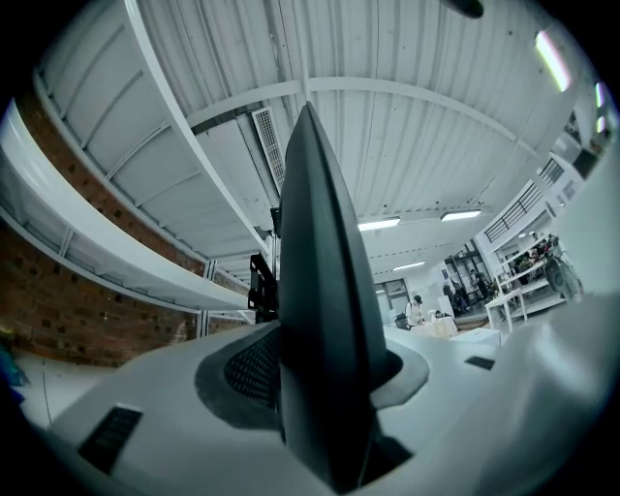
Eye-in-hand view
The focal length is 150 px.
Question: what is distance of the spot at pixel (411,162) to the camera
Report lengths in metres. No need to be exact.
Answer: 1.57 metres

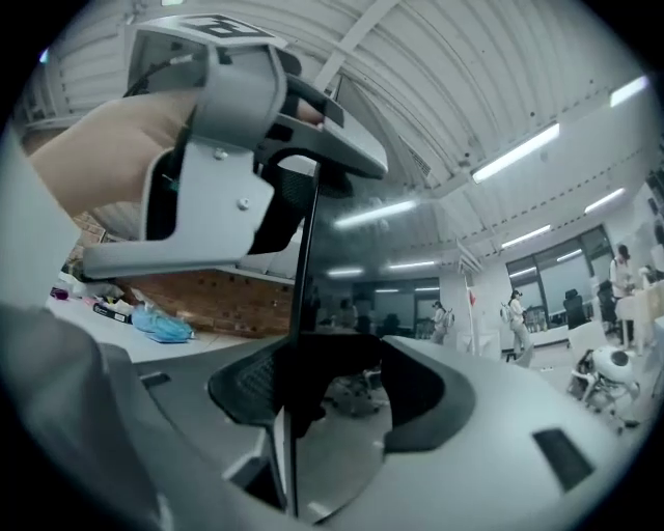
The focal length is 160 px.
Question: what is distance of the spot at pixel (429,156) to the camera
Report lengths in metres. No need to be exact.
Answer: 1.51 metres

